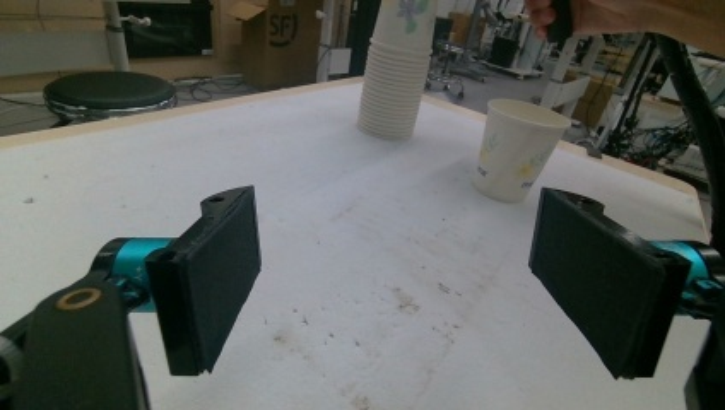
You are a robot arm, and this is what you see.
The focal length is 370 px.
Q: Before the grasp: does the single paper cup fit within a 4.2 inches grip aperture? Write 1 for yes and 0 for no.
A: 1
Q: How long is the single paper cup in actual size?
A: 3.8 inches
